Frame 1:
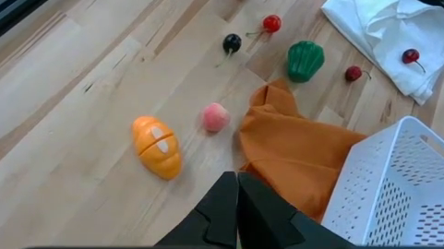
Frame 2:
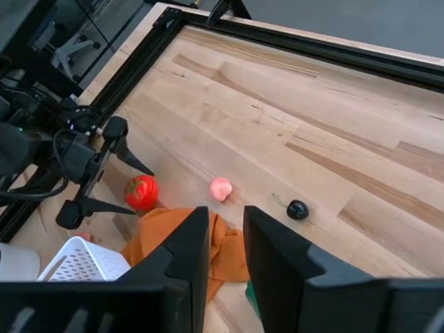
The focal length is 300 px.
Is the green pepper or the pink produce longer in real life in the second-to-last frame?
the green pepper
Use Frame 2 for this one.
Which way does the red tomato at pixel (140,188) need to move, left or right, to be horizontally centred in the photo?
right
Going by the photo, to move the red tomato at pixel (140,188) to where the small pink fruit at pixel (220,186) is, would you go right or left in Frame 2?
right
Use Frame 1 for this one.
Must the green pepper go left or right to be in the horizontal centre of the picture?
left
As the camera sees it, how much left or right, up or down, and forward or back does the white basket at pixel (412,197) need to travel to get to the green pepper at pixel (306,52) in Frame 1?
15.5 centimetres to the left, 19.7 centimetres up and 1.7 centimetres back
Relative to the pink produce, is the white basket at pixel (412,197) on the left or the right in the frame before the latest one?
right
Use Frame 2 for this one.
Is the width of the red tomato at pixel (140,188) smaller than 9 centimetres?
yes
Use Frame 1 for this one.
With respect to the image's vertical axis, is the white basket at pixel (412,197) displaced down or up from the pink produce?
down
